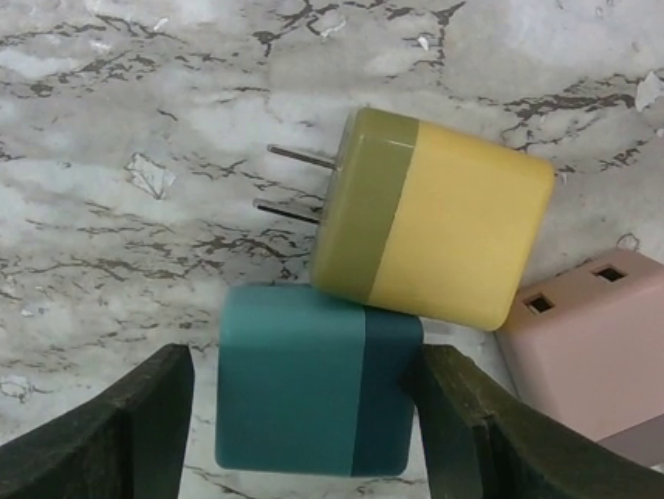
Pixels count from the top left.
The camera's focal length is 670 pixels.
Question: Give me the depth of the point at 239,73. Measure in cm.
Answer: Seen from the camera, the point at 239,73 lies at a depth of 16.0 cm.

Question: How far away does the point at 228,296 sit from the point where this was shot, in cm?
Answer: From the viewpoint of this photo, the point at 228,296 is 15.6 cm away.

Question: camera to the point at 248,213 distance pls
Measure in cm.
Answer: The point at 248,213 appears at a camera distance of 16.7 cm.

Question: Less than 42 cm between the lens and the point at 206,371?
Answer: yes

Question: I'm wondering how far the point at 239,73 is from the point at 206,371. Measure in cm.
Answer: Going straight from the point at 206,371 to the point at 239,73 covers 7.6 cm.

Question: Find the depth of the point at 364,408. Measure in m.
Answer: The distance from the camera to the point at 364,408 is 0.151 m.

